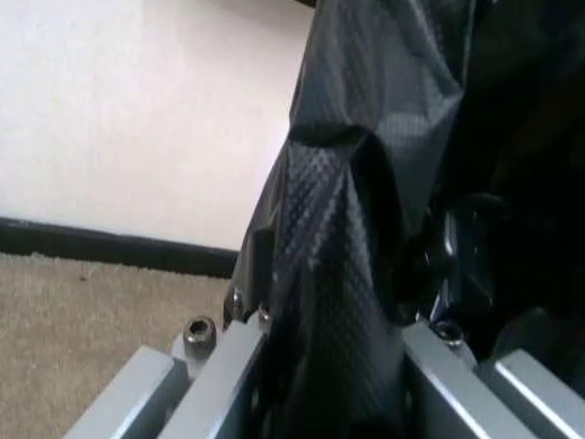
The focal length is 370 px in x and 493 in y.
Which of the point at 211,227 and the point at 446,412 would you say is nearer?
the point at 446,412

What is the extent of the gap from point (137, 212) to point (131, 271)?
0.091 metres

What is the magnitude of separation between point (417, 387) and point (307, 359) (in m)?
0.026

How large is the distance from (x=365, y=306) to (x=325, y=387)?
0.55 inches

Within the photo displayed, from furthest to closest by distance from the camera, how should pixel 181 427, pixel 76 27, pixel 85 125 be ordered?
pixel 85 125, pixel 76 27, pixel 181 427

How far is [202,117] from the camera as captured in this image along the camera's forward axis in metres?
0.513

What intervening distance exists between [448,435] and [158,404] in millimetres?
57

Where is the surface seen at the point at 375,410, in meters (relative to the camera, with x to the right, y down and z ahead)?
(0.016, 0.028, 0.072)

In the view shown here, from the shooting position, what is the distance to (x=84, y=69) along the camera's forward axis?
434 millimetres

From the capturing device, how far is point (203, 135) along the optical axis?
52.8 cm

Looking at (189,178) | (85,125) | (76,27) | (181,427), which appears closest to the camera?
(181,427)

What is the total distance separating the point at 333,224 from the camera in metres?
0.071

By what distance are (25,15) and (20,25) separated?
0.011 meters

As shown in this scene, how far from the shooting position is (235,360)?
0.077 metres

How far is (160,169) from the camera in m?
0.537

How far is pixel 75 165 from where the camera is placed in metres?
0.495

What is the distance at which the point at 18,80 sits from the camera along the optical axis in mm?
419

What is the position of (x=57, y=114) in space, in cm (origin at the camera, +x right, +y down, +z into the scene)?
(-30.7, -10.3, 45.1)

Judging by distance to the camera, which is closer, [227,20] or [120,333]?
[227,20]

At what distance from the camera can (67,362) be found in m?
0.483

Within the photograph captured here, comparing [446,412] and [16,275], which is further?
[16,275]

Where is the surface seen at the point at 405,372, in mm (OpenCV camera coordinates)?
(24, 25, 81)
